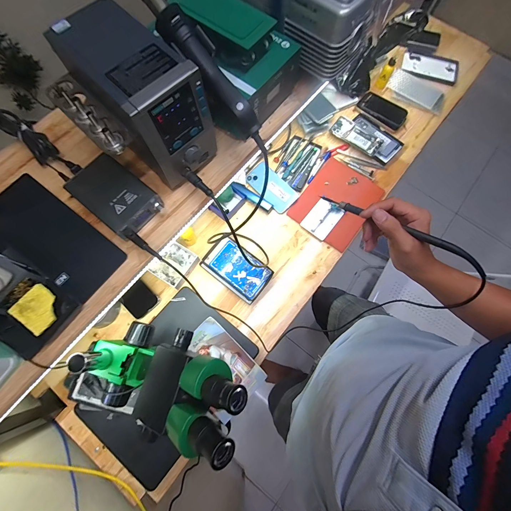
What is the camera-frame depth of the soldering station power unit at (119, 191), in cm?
43.3
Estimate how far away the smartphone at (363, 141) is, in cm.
85.8
